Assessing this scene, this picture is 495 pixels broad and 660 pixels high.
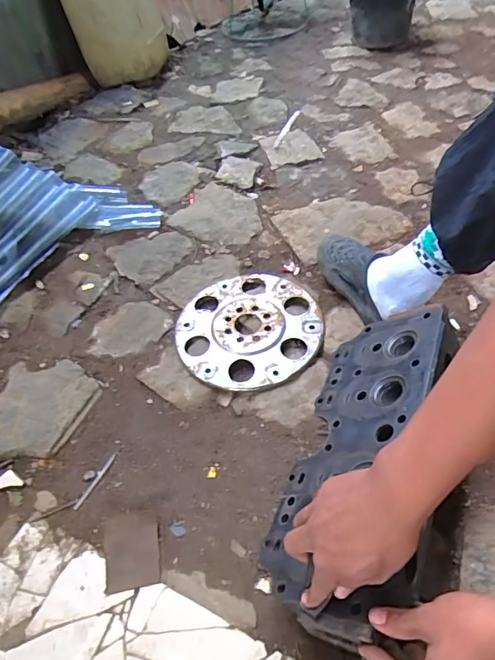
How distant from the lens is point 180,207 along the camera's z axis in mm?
1117

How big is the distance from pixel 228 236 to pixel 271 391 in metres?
0.407

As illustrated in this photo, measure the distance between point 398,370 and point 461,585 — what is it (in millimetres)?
269

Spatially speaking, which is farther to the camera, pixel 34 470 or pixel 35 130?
pixel 35 130

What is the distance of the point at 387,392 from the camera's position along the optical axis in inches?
23.89

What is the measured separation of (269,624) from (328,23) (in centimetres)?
196.1

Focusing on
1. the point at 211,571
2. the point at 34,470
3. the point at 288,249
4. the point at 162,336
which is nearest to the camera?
the point at 211,571

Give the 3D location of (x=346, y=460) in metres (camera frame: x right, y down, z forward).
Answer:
(0.120, 0.160, 0.568)

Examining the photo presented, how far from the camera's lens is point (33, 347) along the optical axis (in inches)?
33.97

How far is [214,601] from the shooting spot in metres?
0.595

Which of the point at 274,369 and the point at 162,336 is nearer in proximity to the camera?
the point at 274,369

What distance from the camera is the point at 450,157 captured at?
2.064 feet

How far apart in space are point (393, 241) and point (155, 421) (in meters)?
0.625

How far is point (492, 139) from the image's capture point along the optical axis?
581mm

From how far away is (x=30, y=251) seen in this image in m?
0.976

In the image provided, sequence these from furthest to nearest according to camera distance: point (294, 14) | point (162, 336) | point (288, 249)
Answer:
point (294, 14), point (288, 249), point (162, 336)

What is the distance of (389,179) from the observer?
1167 millimetres

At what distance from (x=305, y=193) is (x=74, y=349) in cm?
65.0

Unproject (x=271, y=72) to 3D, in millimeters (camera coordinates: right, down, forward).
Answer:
(82, -872, 1574)

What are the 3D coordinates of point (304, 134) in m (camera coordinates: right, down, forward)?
(0.159, -0.548, 1.306)

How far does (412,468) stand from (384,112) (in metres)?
1.286

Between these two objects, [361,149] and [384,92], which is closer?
[361,149]

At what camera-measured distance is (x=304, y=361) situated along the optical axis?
2.603 feet
